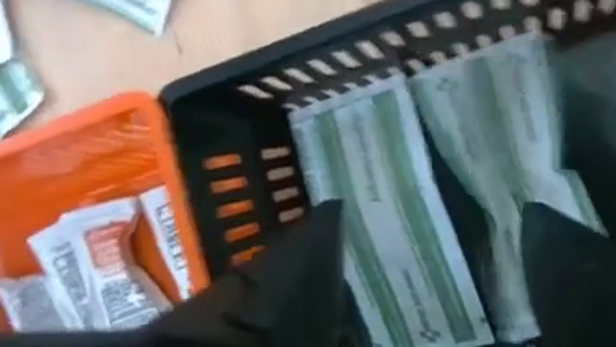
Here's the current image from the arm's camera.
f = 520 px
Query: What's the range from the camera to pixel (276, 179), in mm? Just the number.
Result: 166
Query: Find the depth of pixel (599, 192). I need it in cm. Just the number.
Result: 14.5
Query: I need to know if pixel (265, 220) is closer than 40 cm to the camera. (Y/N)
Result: Y
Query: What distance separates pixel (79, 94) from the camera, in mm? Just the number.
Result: 219
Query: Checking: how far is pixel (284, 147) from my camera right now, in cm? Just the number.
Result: 16.7
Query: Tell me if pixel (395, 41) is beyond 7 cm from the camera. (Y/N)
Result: Y
